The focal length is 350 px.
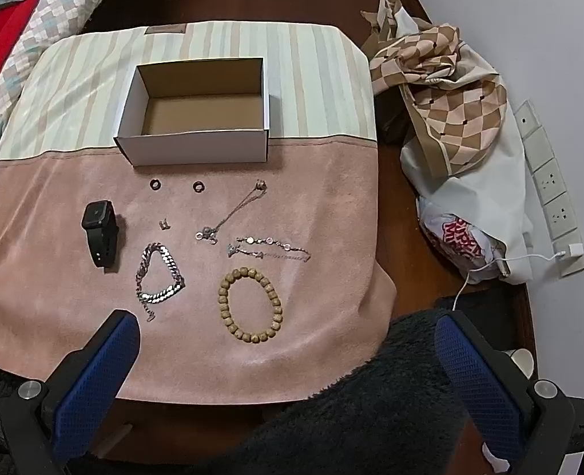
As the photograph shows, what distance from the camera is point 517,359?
69.8cm

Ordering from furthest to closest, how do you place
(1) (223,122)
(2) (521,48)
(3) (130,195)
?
1. (2) (521,48)
2. (1) (223,122)
3. (3) (130,195)

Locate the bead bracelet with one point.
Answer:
[250, 305]

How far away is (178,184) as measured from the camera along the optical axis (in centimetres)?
42.3

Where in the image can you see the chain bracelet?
(159, 276)

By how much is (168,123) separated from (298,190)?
0.675ft

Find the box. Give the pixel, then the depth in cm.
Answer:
(199,150), 40.4 cm

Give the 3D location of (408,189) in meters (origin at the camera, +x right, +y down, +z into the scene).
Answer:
(0.326, -0.132, 0.948)

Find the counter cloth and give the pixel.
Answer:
(62, 281)

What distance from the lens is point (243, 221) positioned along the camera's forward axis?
41.5 centimetres

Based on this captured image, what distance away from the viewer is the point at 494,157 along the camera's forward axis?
0.78 metres

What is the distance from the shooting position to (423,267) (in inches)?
34.73

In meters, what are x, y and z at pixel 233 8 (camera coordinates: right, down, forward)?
(-0.231, -0.901, 1.170)

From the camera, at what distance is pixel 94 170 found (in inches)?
16.53

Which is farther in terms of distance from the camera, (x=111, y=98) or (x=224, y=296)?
(x=111, y=98)

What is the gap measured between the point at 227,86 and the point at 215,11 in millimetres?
991

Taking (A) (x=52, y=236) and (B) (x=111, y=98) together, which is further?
(B) (x=111, y=98)

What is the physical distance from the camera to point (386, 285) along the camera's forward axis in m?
0.43

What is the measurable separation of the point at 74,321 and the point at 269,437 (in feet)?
0.84

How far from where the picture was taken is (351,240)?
0.42 m

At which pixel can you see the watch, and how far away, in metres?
[100,231], 0.352 metres

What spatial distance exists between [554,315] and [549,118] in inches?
18.84
